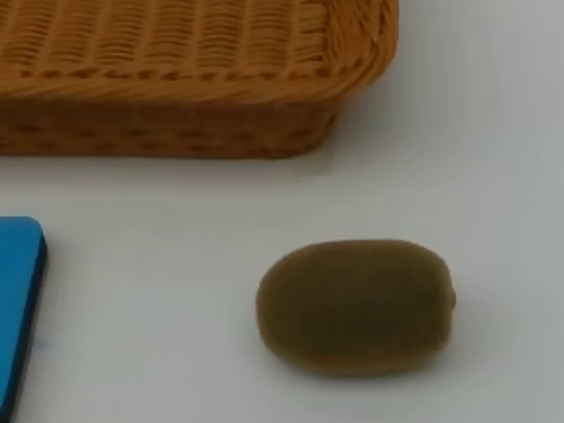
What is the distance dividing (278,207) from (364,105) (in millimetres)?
84

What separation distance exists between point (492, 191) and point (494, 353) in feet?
0.31

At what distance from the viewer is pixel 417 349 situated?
0.45 m

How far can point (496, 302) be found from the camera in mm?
498

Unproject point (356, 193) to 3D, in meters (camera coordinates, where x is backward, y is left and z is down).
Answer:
(-0.548, -0.035, -0.008)

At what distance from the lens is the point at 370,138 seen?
0.58 metres

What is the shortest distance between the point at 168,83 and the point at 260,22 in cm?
14.7

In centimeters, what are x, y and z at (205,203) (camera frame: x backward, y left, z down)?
(-54.8, 3.5, -0.4)

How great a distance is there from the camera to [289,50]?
2.020ft

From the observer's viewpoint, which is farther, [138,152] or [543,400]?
[138,152]

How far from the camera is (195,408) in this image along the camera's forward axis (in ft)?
1.53

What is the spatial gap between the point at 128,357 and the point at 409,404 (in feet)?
0.38

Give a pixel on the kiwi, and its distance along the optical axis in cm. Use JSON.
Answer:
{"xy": [352, 305], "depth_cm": 45.1}

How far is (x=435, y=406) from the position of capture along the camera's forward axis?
0.46 meters

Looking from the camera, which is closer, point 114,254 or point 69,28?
point 114,254

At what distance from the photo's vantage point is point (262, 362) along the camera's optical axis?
1.574 feet

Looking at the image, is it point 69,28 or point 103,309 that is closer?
point 103,309

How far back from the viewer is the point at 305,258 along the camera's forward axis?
1.533ft
